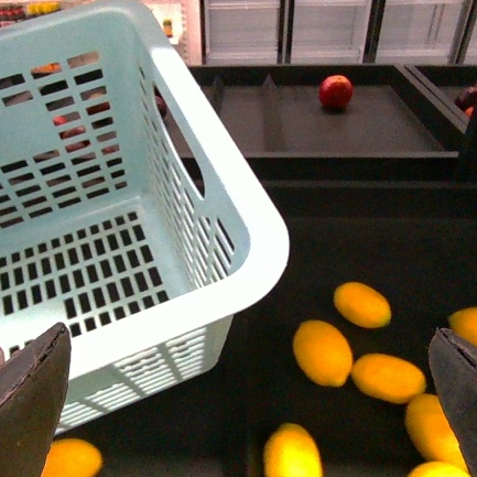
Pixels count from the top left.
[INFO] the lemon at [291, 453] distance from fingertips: 36cm
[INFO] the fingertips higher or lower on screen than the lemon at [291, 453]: higher
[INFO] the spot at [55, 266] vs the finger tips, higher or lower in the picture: higher
